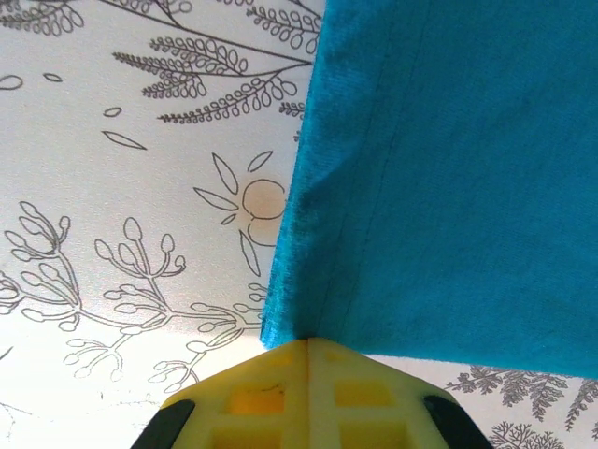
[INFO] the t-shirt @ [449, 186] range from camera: 90 mm
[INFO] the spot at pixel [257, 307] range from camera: 98 mm
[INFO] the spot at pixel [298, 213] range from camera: 88 mm
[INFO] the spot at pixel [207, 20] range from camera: 71 mm
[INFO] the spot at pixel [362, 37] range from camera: 74 mm
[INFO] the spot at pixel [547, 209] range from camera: 95 mm
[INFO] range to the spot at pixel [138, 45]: 72 mm
